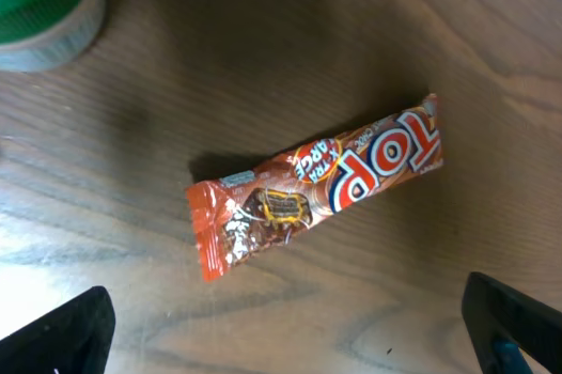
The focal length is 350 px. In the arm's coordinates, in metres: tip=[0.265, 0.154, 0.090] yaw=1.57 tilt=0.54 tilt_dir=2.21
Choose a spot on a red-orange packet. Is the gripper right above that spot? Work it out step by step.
Red-orange packet: pixel (255, 206)
Where the gripper would land: (206, 237)
Error right in the picture: about 0.024 m
Error up in the picture: about 0.015 m
Picture right, in the arm's axes = (cos(yaw), sin(yaw)) = (cos(1.57), sin(1.57)) = (0.001, 1.000)
Picture up, in the arm's axes = (-sin(yaw), cos(yaw)) = (-1.000, 0.001)
Move = error right * picture right + error up * picture up = 0.024 * (0.001, 1.000) + 0.015 * (-1.000, 0.001) = (-0.015, 0.024) m
Target = tip + move = (0.265, 0.154) + (-0.015, 0.024) = (0.250, 0.178) m
Distance to move = sqrt((-0.015)^2 + 0.024^2) = 0.028 m
Lined up (within 0.02 m)? 0.028 >= 0.02, so no
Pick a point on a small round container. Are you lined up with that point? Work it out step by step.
Small round container: pixel (22, 32)
Where the gripper would land: (206, 237)
Error right in the picture: about -0.059 m
Error up in the picture: about 0.074 m
Picture right, in the arm's axes = (cos(yaw), sin(yaw)) = (cos(1.57), sin(1.57)) = (0.001, 1.000)
Picture up, in the arm's axes = (-sin(yaw), cos(yaw)) = (-1.000, 0.001)
Move = error right * picture right + error up * picture up = -0.059 * (0.001, 1.000) + 0.074 * (-1.000, 0.001) = (-0.074, -0.059) m
Target = tip + move = (0.265, 0.154) + (-0.074, -0.059) = (0.191, 0.095) m
Distance to move = sqrt((-0.074)^2 + (-0.059)^2) = 0.095 m
Lined up (within 0.02 m)? 0.095 >= 0.02, so no
